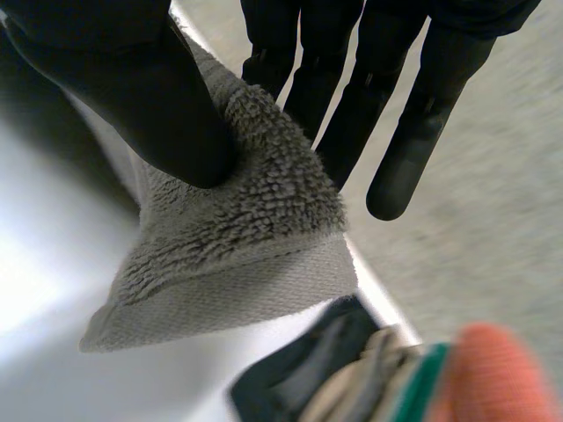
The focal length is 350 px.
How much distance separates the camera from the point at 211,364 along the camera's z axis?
26.8cm

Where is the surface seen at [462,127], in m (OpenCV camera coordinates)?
(0.266, -0.117, 0.498)

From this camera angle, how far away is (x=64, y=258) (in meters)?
0.23

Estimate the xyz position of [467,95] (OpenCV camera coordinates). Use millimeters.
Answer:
(267, -160, 486)

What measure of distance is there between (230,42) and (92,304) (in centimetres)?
53.4

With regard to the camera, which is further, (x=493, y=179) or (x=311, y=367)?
(x=493, y=179)

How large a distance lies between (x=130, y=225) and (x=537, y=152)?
20.17 inches

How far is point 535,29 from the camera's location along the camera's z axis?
0.43 meters

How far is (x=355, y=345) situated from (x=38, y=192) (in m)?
0.28

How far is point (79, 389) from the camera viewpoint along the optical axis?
0.20 meters

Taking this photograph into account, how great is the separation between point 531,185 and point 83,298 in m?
0.55

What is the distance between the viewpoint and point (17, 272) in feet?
0.69

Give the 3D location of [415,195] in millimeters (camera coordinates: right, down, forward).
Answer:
(221, -20, 556)

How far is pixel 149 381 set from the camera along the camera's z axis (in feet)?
0.76

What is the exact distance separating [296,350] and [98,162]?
0.785ft

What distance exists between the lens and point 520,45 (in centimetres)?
44.2

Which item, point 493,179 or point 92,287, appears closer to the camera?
point 92,287

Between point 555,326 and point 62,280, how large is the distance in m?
0.62

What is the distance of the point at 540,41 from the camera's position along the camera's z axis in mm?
432

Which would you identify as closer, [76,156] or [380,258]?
[76,156]

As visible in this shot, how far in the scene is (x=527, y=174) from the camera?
47.4 centimetres
